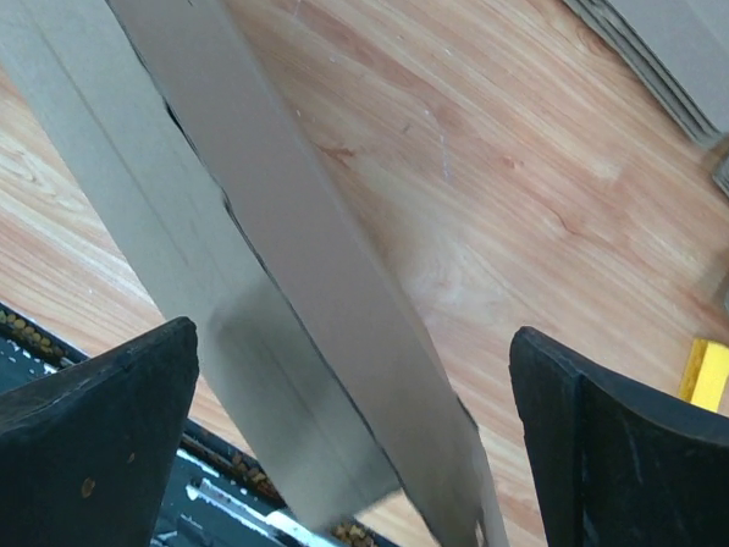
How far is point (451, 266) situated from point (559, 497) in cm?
24.9

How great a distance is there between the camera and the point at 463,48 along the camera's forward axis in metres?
0.334

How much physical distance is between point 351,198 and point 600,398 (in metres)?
0.269

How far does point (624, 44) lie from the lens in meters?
0.317

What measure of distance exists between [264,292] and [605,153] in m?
0.285

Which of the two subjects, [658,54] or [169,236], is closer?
[169,236]

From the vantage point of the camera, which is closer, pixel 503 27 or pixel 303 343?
pixel 303 343

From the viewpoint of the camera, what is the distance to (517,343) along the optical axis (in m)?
0.139

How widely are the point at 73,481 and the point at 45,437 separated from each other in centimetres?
1.2

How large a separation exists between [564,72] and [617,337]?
182 mm

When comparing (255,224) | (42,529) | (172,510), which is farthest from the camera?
(172,510)

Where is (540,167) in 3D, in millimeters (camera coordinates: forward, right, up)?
(344, 117, 70)

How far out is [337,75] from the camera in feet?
1.095

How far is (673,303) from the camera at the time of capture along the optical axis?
1.170 feet

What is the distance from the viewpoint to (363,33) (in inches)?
13.06

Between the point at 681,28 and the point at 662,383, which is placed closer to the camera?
the point at 681,28

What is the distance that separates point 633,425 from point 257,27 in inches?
12.90

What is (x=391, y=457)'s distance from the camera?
0.489ft

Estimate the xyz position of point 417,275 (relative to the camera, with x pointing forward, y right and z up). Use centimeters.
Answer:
(34.9, 3.5, -0.1)

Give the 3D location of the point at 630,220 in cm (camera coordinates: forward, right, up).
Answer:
(35.0, 18.0, 3.6)

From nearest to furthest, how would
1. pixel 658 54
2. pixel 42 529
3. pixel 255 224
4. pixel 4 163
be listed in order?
1. pixel 42 529
2. pixel 255 224
3. pixel 658 54
4. pixel 4 163

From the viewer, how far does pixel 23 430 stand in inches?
3.02

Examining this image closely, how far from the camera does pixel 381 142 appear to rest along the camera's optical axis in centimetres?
33.9
